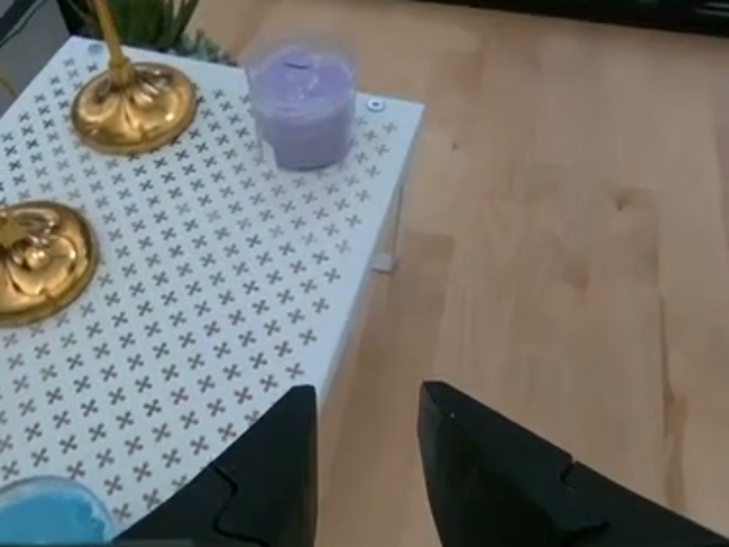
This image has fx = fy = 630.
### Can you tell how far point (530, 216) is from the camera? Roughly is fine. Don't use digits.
nineteen inches

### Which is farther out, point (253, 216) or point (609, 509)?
point (253, 216)

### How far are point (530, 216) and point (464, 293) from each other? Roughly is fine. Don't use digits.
four inches

